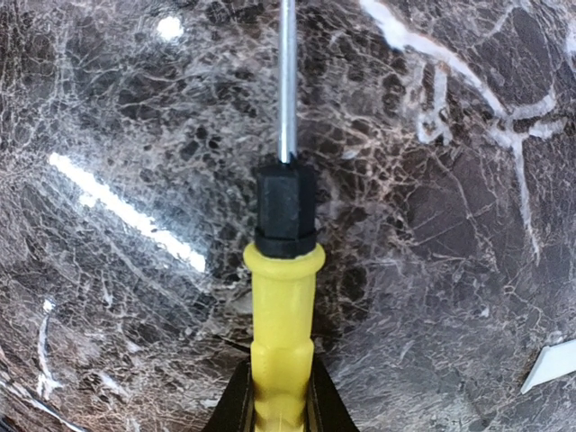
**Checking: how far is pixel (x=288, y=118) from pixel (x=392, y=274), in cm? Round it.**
5

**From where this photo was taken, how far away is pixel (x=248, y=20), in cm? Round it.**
7

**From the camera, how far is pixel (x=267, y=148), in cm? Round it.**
7

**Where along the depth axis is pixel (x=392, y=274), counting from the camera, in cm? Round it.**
8

